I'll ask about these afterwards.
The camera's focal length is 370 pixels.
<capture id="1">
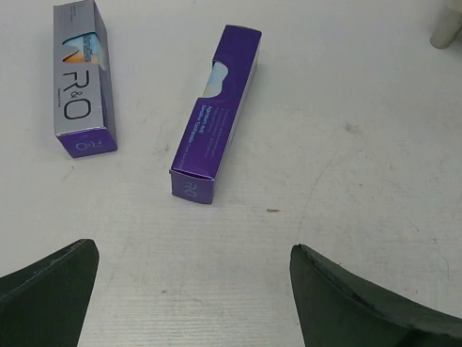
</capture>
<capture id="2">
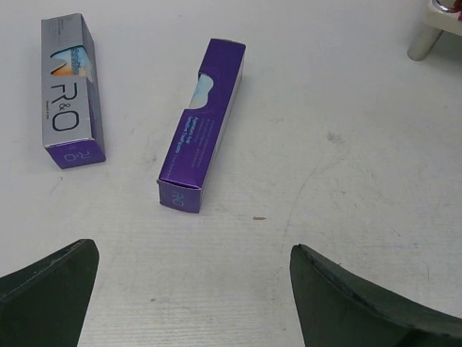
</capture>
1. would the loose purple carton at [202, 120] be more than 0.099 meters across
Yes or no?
no
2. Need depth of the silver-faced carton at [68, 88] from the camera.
approx. 0.374 meters
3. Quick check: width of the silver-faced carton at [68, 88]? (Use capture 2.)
approx. 0.059 meters
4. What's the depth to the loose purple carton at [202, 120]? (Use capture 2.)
approx. 0.344 meters
